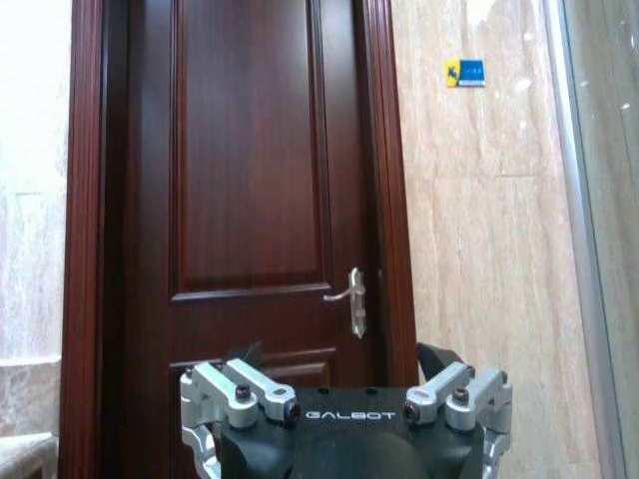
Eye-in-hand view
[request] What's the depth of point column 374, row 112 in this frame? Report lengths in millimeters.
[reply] Roughly 919 mm from the viewpoint.
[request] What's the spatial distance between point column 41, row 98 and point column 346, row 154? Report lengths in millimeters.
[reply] Just about 808 mm.
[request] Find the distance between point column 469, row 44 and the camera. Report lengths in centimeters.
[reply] Around 98.7 cm.
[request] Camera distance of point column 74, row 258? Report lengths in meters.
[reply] 0.756 m from the camera.
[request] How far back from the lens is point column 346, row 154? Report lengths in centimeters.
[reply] It's roughly 99.1 cm from the lens.
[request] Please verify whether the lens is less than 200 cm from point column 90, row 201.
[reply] Yes.
